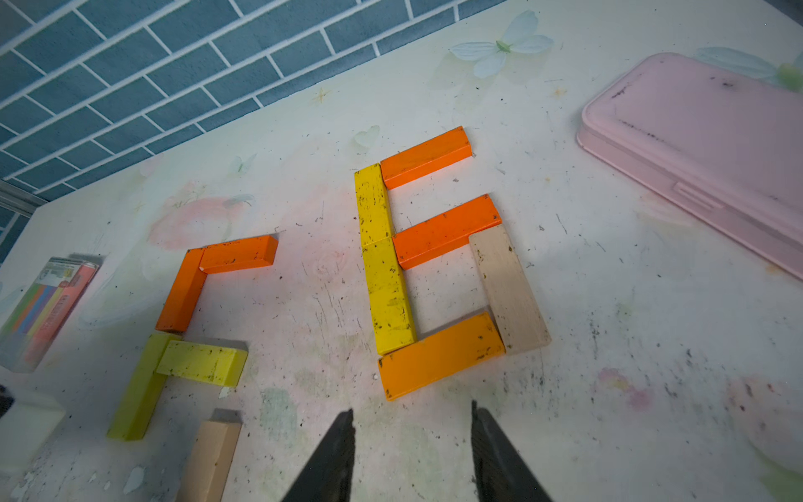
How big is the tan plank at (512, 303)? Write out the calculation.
Physical span ≈ 8.8 cm
Edges: (483, 230), (530, 349)
Span in pixels = √((530 − 483)² + (349 − 230)²) = 128 px
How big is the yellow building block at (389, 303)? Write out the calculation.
Physical span ≈ 9.0 cm
Edges: (377, 241), (398, 348)
Span in pixels = √((398 − 377)² + (348 − 241)²) = 109 px
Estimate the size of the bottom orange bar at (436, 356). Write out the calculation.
Physical span ≈ 8.7 cm
Edges: (382, 380), (497, 331)
Span in pixels = √((497 − 382)² + (380 − 331)²) = 125 px
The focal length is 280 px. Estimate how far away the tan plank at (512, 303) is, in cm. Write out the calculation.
Depth = focal length × physical span / span in pixels = 280 × 8.8 / 128 = 19.2 cm
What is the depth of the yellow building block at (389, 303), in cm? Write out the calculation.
Depth = focal length × physical span / span in pixels = 280 × 9.0 / 109 = 23.1 cm
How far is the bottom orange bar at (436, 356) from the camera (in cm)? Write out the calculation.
Depth = focal length × physical span / span in pixels = 280 × 8.7 / 125 = 19.5 cm
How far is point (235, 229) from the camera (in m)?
0.350
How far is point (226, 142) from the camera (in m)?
0.450
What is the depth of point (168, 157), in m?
0.497
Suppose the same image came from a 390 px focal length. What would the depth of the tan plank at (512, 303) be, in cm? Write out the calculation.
Depth = focal length × physical span / span in pixels = 390 × 8.8 / 128 = 26.8 cm
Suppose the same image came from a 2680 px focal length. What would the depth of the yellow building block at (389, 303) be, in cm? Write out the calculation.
Depth = focal length × physical span / span in pixels = 2680 × 9.0 / 109 = 221.3 cm
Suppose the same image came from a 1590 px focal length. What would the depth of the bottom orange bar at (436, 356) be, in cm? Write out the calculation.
Depth = focal length × physical span / span in pixels = 1590 × 8.7 / 125 = 110.7 cm
